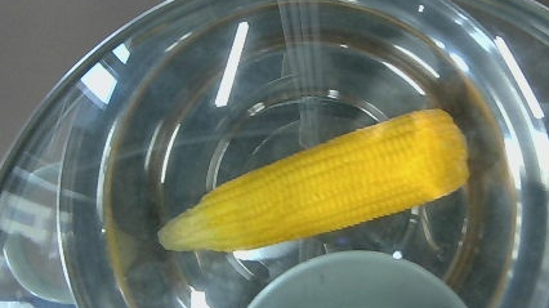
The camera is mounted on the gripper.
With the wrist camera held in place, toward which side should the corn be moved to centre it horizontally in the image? left
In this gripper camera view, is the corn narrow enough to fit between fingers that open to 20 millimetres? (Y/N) N
